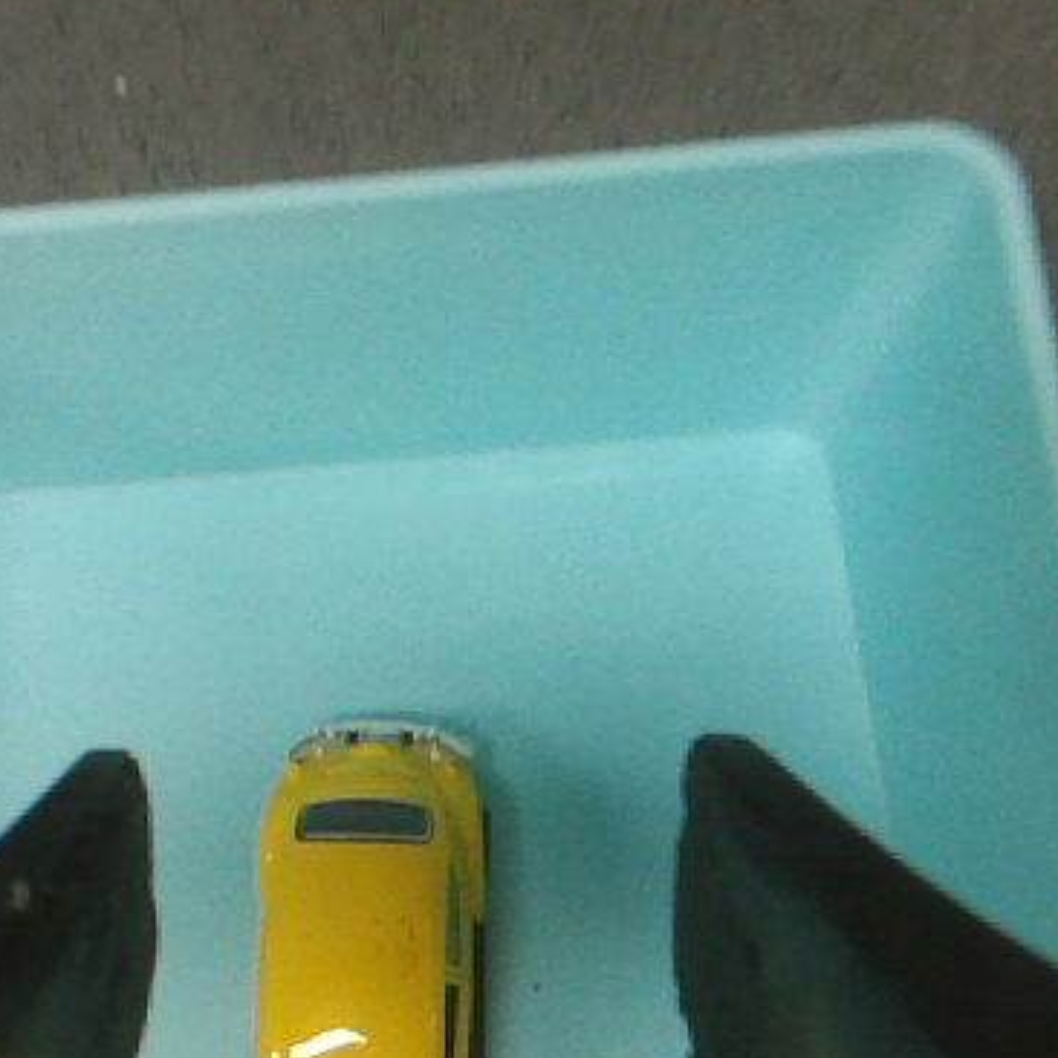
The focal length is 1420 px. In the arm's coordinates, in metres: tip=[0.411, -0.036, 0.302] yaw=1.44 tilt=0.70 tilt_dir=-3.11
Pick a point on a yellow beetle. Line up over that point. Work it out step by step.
Yellow beetle: at (362, 1016)
Where the gripper would land: (471, 962)
Offset right in the image ~ -0.018 m
Offset up in the image ~ -0.009 m
Image right, in the arm's axes = (cos(yaw), sin(yaw)) = (cos(1.44), sin(1.44)) = (0.130, 0.991)
Image up, in the arm's axes = (-sin(yaw), cos(yaw)) = (-0.991, 0.130)
Move = offset right * image right + offset up * image up = -0.018 * (0.130, 0.991) + (-0.009) * (-0.991, 0.130) = (0.007, -0.019) m
New position = tip + move = (0.411, -0.036) + (0.007, -0.019) = (0.418, -0.055) m
Length of the move = sqrt(0.007**2 + (-0.019)**2) = 0.02025 m
Lined up before the move (within 0.02 m)? 0.02025 >= 0.02, so no
